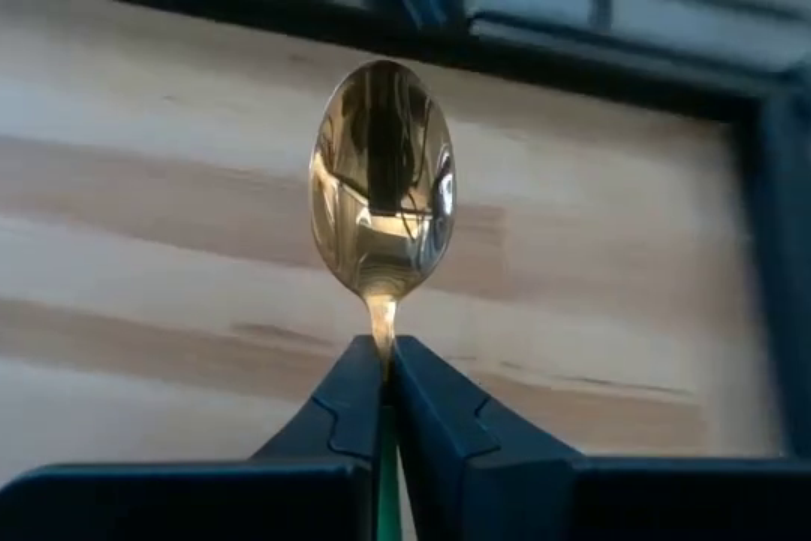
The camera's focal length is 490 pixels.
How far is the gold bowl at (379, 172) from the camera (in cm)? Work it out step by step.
True size ≈ 3.2 cm
Opposite edges: (311, 214), (452, 214)
Size in pixels = 452 - 311 = 141 px
Depth = focal length * true size / size in pixels = 490 * 3.2 / 141 = 11.1 cm
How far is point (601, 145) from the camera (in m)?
0.199
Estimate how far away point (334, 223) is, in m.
0.110
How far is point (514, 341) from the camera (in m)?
0.167
